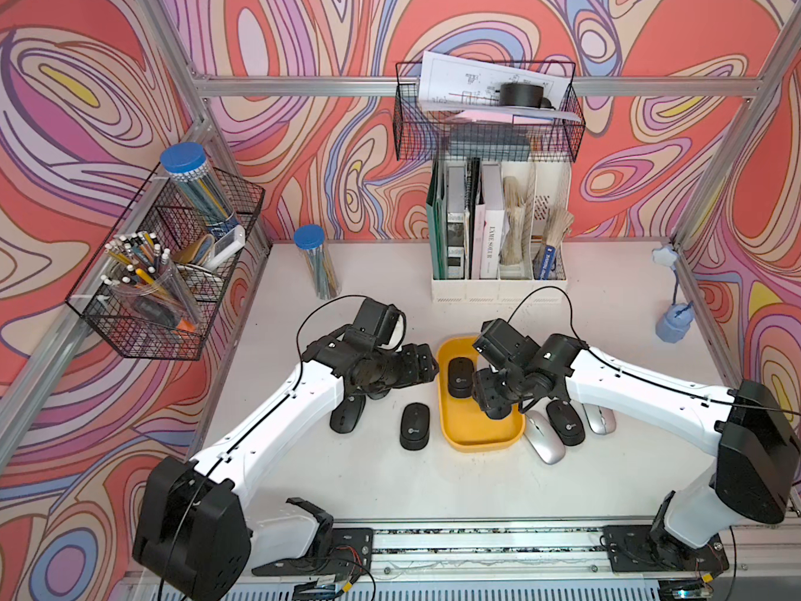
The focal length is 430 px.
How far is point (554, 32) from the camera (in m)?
0.859
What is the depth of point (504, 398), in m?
0.723
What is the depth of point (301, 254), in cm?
97.0
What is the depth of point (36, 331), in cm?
59.4
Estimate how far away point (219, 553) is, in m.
0.399
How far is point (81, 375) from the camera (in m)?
0.658
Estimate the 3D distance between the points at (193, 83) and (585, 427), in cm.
106.2
